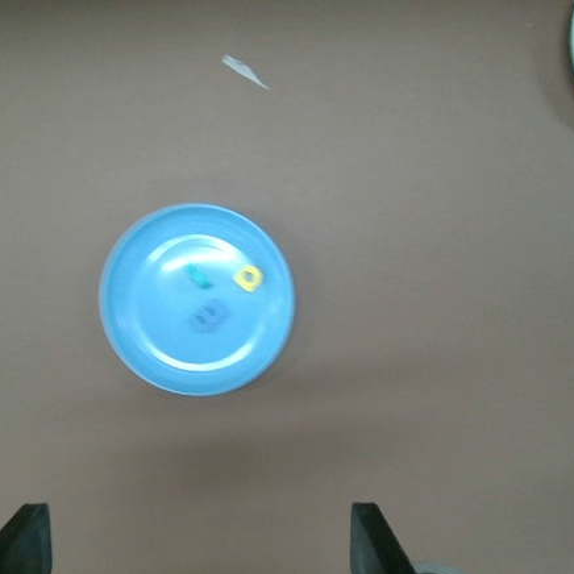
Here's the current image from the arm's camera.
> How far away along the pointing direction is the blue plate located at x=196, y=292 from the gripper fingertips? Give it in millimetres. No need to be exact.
383
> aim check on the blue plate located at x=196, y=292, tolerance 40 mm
no
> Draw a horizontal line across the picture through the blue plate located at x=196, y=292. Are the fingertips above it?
no
